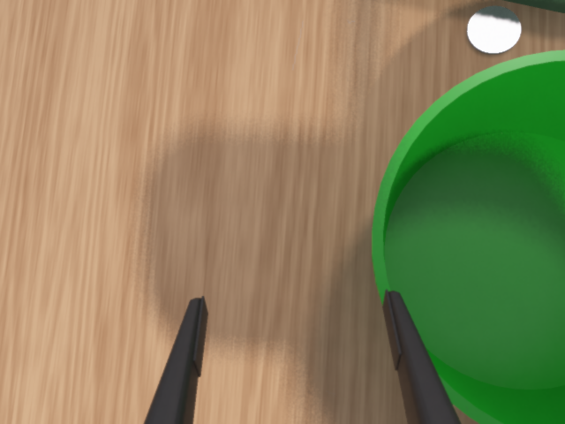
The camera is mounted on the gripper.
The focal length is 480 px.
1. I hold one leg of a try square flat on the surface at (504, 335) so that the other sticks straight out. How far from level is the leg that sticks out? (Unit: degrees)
90
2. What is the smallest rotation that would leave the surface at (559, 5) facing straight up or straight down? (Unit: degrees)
90
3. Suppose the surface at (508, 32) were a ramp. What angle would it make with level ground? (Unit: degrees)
0
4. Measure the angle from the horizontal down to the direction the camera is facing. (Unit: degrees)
77
